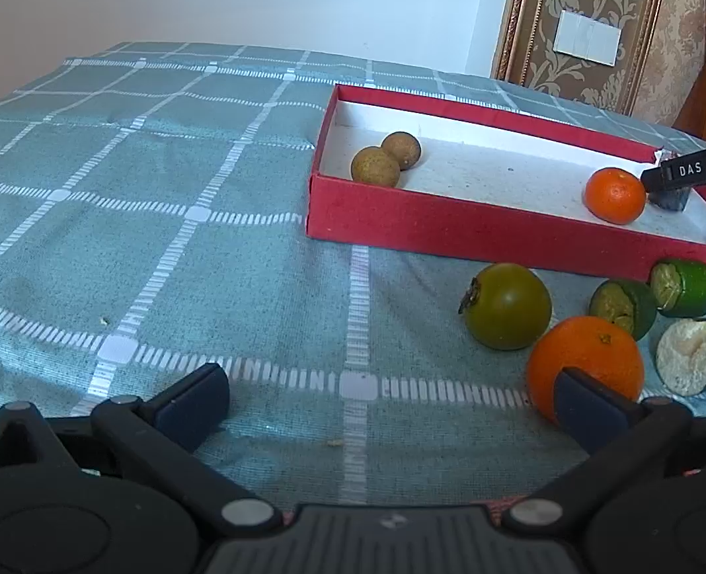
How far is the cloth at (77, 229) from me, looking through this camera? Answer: approximately 22.5 centimeters
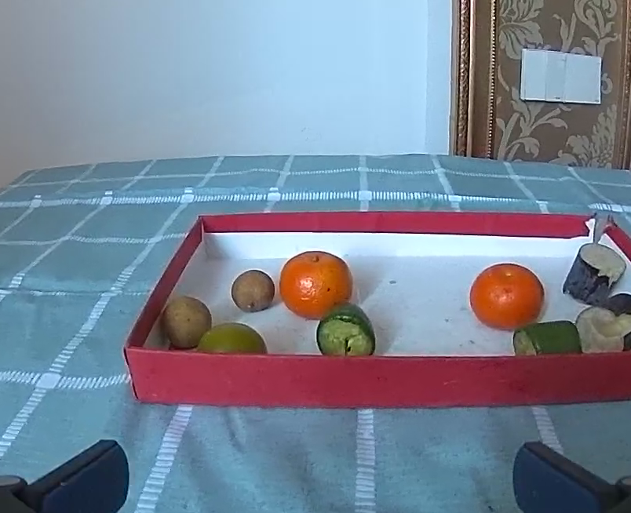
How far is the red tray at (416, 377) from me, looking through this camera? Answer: approximately 26.7 centimeters
